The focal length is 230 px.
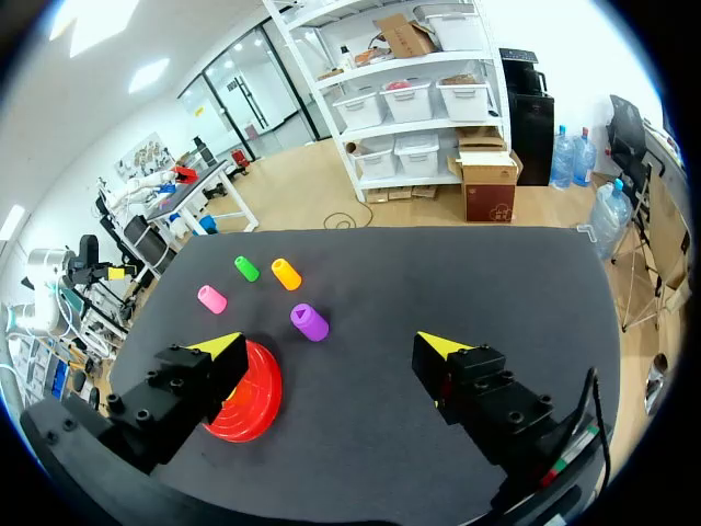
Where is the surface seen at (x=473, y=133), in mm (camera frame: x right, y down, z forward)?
(860, -777, 1128)

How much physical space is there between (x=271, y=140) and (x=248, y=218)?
8.223 feet

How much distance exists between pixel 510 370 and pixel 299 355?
0.923 feet

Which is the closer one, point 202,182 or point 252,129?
point 202,182

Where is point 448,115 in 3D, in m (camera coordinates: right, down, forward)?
(0.661, -0.838, 1.081)

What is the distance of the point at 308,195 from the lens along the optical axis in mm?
2274

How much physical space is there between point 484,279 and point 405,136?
1575mm

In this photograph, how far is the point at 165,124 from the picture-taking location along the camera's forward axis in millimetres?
2991

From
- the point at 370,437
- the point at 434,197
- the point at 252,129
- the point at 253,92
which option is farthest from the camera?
the point at 252,129

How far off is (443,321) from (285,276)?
0.258 meters

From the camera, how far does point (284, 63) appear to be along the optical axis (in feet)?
9.121

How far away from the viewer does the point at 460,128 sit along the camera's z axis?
3.954ft

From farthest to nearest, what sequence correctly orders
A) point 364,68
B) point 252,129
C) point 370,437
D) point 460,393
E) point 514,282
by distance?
point 252,129, point 364,68, point 514,282, point 370,437, point 460,393

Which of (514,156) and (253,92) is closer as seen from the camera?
(514,156)

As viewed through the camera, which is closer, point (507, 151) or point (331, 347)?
point (331, 347)

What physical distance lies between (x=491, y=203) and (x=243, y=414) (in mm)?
1465

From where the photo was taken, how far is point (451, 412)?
0.205 ft

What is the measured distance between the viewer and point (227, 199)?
3211mm

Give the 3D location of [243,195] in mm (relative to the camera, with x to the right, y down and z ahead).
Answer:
(-1356, -872, 3081)

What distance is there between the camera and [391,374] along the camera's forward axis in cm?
24.8

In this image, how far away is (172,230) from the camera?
2932 mm

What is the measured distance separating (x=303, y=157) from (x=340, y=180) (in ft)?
4.193

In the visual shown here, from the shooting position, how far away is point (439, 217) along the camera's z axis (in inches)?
56.66
